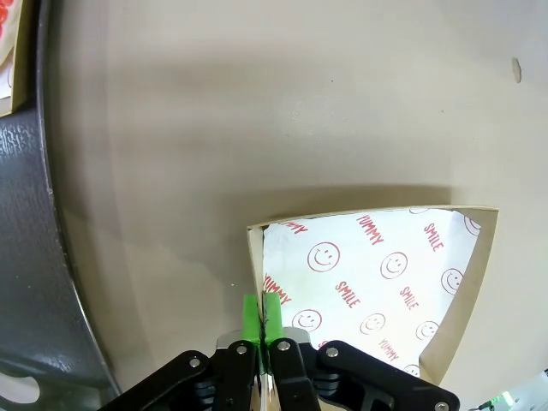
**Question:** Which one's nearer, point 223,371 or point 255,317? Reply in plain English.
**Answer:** In the comparison between point 223,371 and point 255,317, the closer to the camera is point 223,371.

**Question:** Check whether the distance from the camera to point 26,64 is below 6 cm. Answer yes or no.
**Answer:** no

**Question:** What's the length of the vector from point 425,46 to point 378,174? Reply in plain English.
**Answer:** Taking depth into account, point 425,46 and point 378,174 are 7.5 cm apart.

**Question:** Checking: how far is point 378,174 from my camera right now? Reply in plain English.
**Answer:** The distance between the lens and point 378,174 is 15.5 cm.

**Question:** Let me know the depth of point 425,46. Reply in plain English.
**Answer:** The camera is separated from point 425,46 by 13.3 cm.

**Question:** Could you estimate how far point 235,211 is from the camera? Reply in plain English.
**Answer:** The camera sees point 235,211 at a depth of 15.4 cm.

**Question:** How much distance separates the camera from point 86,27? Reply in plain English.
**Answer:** The camera's distance to point 86,27 comes out to 11.4 cm.

